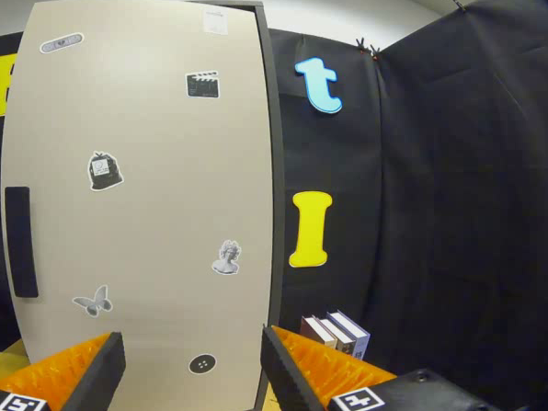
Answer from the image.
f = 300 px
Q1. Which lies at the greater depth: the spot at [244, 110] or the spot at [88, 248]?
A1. spot at [244, 110]

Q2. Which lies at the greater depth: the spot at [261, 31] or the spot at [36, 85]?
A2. spot at [261, 31]

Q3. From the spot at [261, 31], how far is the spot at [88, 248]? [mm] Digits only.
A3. 120

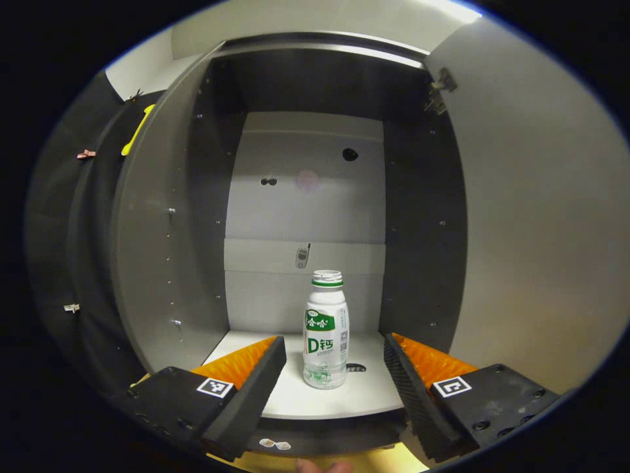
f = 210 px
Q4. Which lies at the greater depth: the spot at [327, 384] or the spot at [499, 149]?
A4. spot at [327, 384]

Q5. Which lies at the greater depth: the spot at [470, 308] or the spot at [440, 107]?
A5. spot at [440, 107]

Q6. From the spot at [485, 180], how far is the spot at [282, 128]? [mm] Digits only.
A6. 458

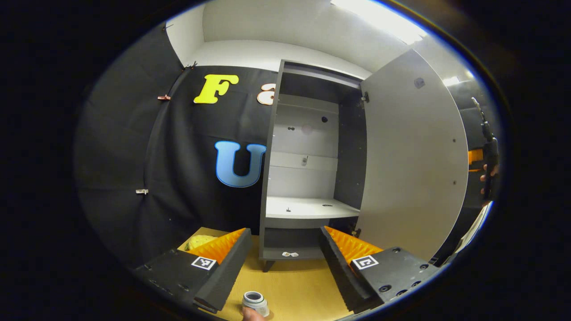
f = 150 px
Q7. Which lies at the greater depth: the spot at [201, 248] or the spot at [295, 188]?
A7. spot at [295, 188]

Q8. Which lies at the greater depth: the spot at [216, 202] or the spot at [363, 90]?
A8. spot at [216, 202]

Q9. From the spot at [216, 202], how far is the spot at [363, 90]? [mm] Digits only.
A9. 1018

